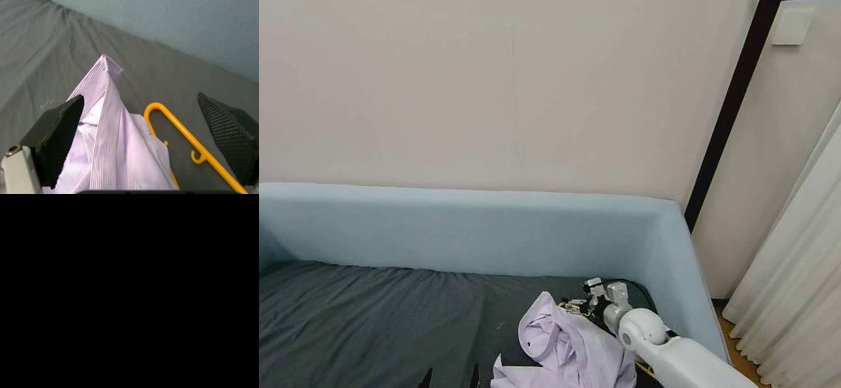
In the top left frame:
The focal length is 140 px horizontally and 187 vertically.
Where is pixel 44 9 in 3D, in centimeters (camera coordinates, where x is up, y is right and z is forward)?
(26.6, -34.5, 56.8)

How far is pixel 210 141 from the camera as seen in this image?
0.283 metres

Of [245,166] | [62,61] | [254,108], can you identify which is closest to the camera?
[245,166]

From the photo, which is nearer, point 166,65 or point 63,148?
point 63,148

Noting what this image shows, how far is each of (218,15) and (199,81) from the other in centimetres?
12.2

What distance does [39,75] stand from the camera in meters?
0.388

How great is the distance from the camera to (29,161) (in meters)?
0.067

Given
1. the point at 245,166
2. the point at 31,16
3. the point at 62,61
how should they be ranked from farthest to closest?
the point at 31,16, the point at 62,61, the point at 245,166

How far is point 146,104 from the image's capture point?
0.330 m

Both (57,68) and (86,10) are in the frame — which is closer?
(57,68)

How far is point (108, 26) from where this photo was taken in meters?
0.514

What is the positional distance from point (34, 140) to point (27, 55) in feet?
1.492

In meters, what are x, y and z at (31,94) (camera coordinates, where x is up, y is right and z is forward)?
(0.006, -0.250, 0.356)

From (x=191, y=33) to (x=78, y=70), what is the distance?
32.4cm

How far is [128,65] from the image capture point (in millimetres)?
405

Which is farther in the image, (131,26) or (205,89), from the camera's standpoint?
(131,26)

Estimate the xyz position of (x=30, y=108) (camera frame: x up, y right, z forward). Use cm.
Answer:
(-2.0, -23.9, 33.4)

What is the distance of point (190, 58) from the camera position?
0.412 meters

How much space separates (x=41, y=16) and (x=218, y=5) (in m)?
0.584

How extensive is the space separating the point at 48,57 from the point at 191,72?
16.42 inches

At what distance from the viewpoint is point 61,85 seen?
36.9cm

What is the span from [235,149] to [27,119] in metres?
0.380

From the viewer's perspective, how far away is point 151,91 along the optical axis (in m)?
0.352
